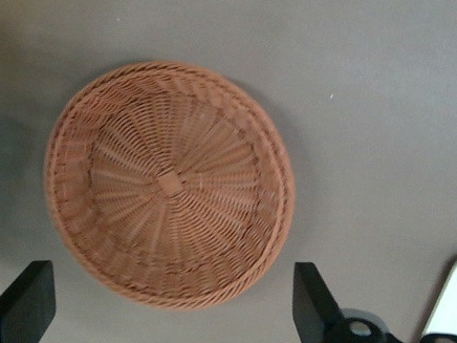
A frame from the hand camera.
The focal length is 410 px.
Q: Euclidean distance, fingertips → the basket at (171, 185)?
Options: 7.5 centimetres | 15.8 centimetres | 33.6 centimetres | 3.5 centimetres
A: 33.6 centimetres
